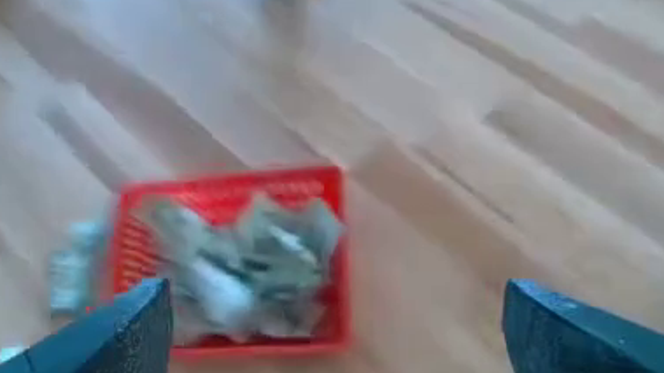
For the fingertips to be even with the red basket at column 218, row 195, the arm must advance 10.4 inches.
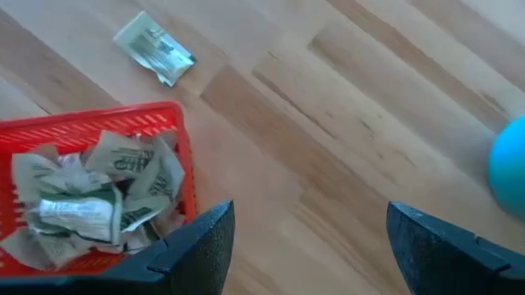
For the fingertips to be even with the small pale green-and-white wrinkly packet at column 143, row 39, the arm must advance 6.7 inches.
